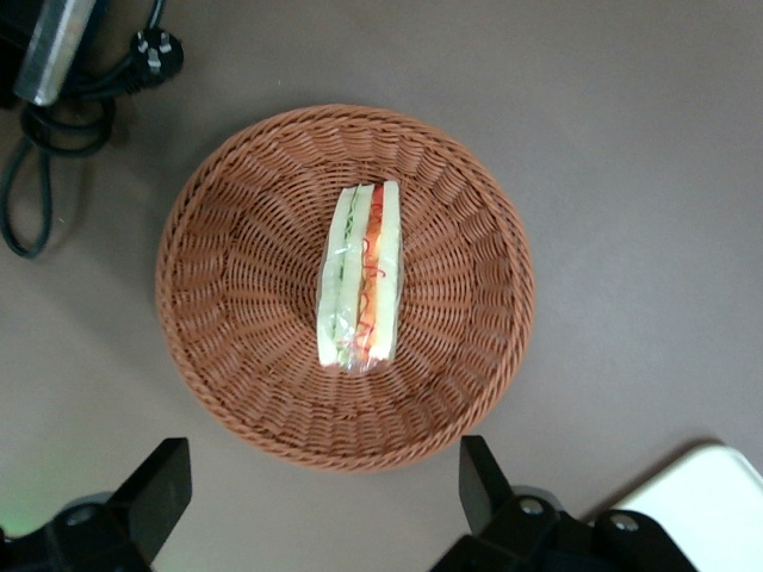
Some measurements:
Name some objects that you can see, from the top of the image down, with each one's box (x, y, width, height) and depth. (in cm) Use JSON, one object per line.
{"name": "black power plug", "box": [130, 27, 54, 62], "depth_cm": 34.3}
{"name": "brown wicker basket", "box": [156, 105, 378, 366], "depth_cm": 39.4}
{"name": "wrapped sandwich", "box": [317, 181, 85, 192], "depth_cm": 31.1}
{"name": "white plastic object", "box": [616, 444, 147, 128], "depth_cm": 45.0}

